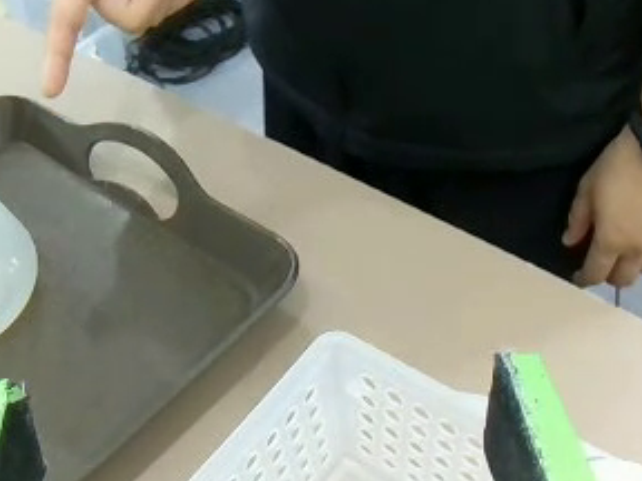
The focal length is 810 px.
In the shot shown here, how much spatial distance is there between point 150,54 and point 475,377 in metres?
1.92

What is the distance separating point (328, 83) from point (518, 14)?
0.15m

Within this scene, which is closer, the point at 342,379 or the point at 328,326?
the point at 342,379

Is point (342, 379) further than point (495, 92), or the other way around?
point (495, 92)

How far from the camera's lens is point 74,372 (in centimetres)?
39.6

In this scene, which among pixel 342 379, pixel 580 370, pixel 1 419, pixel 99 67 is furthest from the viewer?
pixel 99 67

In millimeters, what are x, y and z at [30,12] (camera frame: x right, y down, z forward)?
(-844, -666, 2181)

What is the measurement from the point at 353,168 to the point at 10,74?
0.28 metres

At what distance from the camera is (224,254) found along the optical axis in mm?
440

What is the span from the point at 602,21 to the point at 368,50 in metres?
0.15

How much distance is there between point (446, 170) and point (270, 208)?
0.15 meters

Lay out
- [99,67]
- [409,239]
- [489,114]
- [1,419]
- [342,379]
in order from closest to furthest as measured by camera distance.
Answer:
1. [1,419]
2. [342,379]
3. [409,239]
4. [489,114]
5. [99,67]

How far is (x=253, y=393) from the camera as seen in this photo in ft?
1.26

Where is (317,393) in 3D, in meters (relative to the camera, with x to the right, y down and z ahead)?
(-0.001, 0.060, 0.315)

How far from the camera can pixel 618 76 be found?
1.643ft

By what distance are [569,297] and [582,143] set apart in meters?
0.16

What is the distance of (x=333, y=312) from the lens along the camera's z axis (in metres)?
0.42

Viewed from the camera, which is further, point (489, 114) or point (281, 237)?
point (489, 114)

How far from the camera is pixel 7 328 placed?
1.375ft

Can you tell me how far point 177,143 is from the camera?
522 mm

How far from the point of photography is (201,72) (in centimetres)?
206.6

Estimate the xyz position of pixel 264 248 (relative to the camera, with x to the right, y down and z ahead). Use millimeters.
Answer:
(-30, 4, 422)

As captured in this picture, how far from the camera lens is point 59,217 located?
1.567 ft
